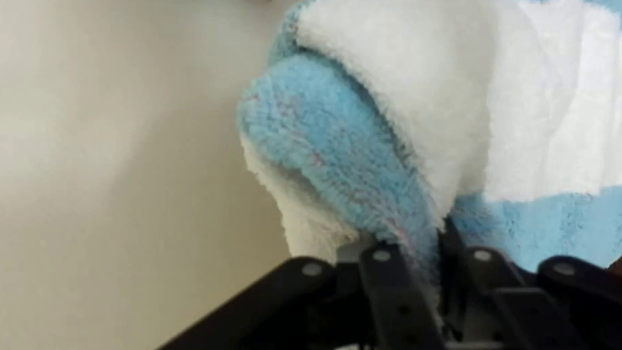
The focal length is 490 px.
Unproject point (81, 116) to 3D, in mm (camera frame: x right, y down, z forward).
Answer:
(-157, -40, 344)

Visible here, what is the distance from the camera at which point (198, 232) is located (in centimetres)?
34.0

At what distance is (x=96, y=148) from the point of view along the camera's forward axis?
33.8cm

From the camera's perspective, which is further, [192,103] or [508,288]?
[192,103]

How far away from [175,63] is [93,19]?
0.219 feet

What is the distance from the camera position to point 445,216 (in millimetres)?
152

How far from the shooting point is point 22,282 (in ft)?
0.94

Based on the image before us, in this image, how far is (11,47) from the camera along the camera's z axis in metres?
0.35

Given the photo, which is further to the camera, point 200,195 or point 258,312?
point 200,195

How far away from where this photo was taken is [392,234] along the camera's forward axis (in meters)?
0.14

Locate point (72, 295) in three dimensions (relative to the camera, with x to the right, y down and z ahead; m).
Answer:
(-0.141, 0.072, 0.293)

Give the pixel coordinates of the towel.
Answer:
[531, 96]

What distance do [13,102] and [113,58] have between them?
0.08 meters

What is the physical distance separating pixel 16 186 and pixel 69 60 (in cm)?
10.4

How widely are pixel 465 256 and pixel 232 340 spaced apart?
6.7 cm

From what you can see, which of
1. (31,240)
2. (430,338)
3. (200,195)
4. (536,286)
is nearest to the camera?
(430,338)

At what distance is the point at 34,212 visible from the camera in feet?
1.00

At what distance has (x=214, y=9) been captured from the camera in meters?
0.43
